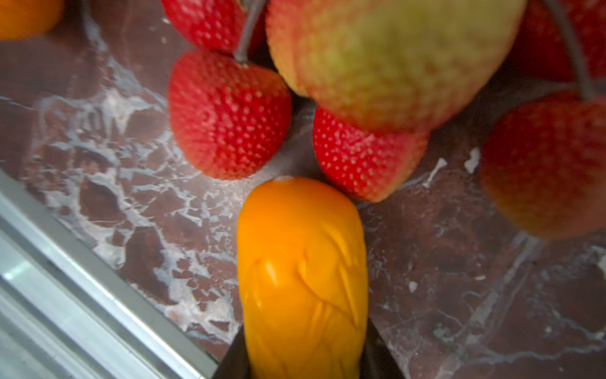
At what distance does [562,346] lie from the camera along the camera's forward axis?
0.107m

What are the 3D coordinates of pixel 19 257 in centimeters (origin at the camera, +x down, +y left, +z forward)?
(3.4, 15.2, 13.6)

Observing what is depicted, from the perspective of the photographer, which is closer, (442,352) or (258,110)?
(258,110)

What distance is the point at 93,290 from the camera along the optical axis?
0.135 meters

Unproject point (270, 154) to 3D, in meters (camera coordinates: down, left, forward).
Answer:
(-0.011, 0.011, 0.086)

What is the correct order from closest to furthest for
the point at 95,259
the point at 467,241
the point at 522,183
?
the point at 522,183 → the point at 467,241 → the point at 95,259

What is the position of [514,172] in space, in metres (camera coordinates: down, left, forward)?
(-0.005, -0.059, 0.068)

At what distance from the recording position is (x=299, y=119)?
0.103 m

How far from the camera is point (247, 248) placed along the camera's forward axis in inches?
2.81

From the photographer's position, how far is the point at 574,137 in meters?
0.059

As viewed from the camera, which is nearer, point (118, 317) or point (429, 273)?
point (429, 273)

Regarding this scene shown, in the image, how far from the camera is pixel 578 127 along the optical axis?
2.33 inches

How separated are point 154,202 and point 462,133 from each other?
138 millimetres

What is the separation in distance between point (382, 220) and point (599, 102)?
0.227 ft

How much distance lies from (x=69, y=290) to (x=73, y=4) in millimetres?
132

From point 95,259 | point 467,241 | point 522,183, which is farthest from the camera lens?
point 95,259

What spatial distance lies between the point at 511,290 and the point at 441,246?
3.4cm

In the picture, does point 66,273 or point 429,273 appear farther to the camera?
point 66,273

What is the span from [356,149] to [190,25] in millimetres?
61

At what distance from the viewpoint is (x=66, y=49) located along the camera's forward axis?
0.112 m

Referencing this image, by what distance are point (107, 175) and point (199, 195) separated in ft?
0.155

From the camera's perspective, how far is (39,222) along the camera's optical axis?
13.2 cm

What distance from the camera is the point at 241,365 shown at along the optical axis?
0.230ft
